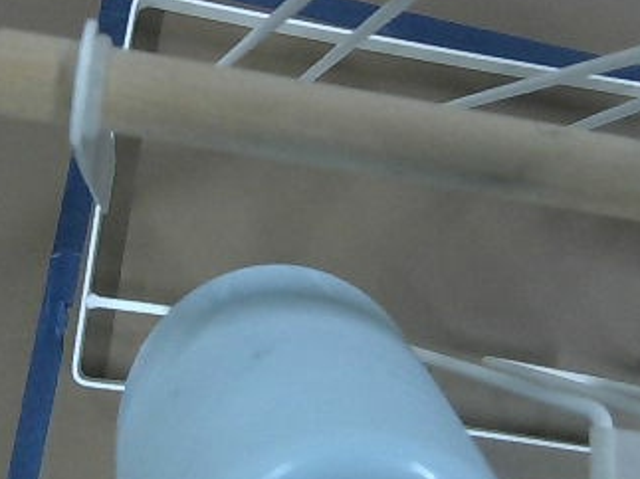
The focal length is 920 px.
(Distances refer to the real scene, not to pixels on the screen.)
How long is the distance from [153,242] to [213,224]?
2.1cm

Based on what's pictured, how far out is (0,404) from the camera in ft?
0.976

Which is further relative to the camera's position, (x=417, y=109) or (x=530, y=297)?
(x=530, y=297)

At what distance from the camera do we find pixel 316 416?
0.463 feet

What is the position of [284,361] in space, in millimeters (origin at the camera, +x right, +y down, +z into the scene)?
(-6, 21, 159)

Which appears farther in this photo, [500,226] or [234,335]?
[500,226]

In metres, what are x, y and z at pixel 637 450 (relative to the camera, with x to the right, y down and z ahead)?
(0.057, 0.038, 0.172)

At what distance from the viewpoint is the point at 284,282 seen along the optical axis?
195 millimetres

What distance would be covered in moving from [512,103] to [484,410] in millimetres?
109

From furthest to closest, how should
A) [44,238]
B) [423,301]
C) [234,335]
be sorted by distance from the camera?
[423,301]
[44,238]
[234,335]

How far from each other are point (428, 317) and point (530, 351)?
1.50 inches

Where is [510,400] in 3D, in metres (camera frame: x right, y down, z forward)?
(0.066, 0.056, 0.329)

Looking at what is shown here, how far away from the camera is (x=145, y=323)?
0.306 metres

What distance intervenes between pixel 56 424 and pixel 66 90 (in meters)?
0.191

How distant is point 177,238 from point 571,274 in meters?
0.140

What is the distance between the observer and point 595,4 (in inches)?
13.48

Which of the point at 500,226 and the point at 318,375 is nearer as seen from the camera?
the point at 318,375

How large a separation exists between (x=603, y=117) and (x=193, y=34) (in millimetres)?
148

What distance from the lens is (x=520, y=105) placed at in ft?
1.095

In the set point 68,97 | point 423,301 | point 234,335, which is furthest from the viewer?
point 423,301

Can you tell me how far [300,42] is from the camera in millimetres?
320

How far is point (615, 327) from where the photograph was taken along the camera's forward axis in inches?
13.28

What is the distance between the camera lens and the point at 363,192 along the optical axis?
0.323m
